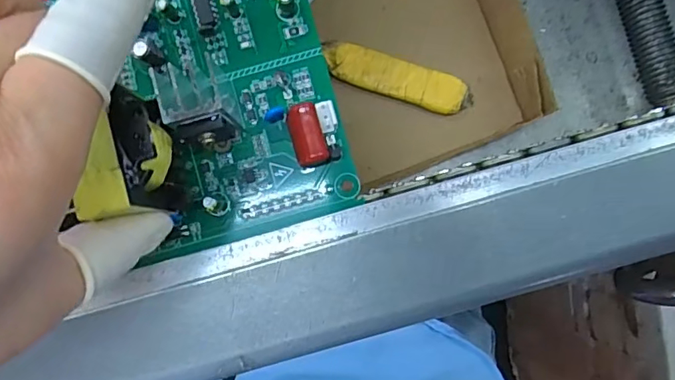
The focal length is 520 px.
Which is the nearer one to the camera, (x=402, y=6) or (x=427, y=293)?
(x=427, y=293)

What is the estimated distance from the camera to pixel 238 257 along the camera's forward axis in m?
0.195

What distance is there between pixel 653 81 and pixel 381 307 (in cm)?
19.7

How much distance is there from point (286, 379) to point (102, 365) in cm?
16.0

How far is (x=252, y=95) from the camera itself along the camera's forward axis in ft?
0.670

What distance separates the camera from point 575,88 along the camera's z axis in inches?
12.00

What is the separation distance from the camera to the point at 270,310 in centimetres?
18.9

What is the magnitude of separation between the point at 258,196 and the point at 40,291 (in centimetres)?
9.0

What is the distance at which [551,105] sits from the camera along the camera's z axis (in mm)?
274

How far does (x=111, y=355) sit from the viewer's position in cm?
19.0

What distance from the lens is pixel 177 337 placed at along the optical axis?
7.48 inches

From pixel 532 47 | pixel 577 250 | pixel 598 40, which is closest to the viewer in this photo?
pixel 577 250

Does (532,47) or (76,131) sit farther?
(532,47)

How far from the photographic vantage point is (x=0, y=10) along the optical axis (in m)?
0.126

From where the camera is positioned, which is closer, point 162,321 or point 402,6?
point 162,321

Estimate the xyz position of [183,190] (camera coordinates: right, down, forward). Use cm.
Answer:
(-6.1, 0.0, 20.4)

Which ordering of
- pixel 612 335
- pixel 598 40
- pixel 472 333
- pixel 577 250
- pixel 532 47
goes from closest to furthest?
pixel 577 250 → pixel 532 47 → pixel 598 40 → pixel 472 333 → pixel 612 335

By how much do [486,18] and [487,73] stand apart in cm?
3.1

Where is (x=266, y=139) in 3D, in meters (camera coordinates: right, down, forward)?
(-0.028, -0.020, 0.204)

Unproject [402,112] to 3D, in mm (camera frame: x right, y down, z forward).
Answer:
(38, -45, 302)

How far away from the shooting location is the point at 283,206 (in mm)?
203

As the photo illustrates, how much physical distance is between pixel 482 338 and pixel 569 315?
31.3 cm

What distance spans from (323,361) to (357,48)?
199mm
